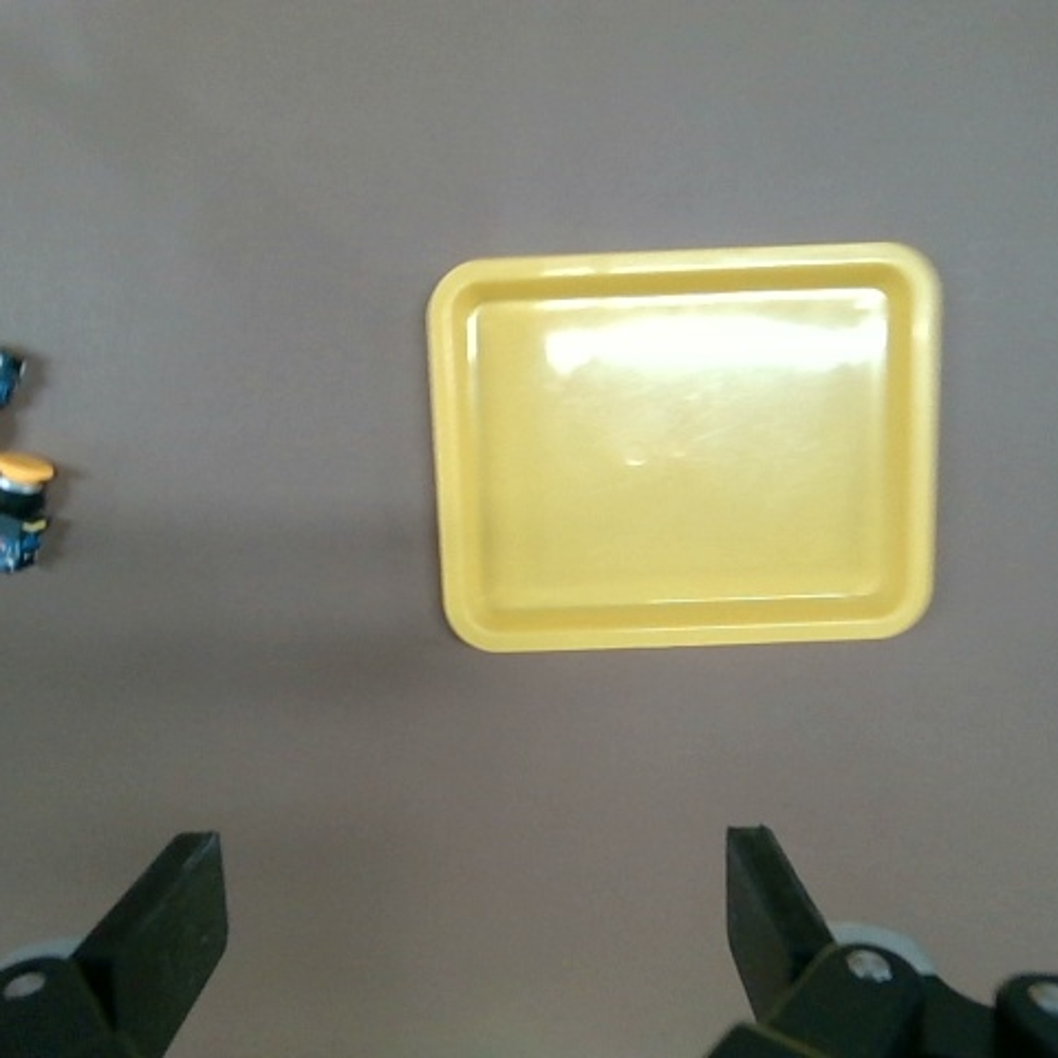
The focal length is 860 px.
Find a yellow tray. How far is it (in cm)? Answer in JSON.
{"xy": [686, 441], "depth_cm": 59.4}
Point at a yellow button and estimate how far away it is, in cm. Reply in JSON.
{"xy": [25, 468], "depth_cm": 58.7}
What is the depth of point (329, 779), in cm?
63.5
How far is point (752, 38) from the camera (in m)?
0.556
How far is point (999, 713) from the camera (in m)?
0.614
